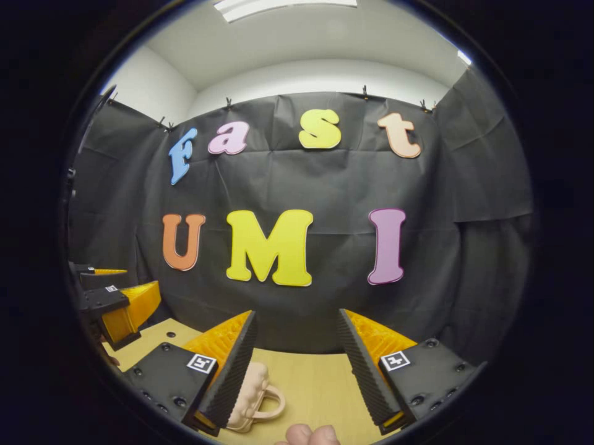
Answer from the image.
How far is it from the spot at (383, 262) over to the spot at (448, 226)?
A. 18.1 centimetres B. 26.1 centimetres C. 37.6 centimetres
C.
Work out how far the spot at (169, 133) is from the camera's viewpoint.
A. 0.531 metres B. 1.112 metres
B.
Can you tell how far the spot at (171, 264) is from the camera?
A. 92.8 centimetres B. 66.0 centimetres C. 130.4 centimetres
A.
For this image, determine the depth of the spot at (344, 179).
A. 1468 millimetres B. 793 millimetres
B.
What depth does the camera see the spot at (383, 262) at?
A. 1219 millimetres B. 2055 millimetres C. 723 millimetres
C.
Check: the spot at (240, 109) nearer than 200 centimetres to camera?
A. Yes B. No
A.
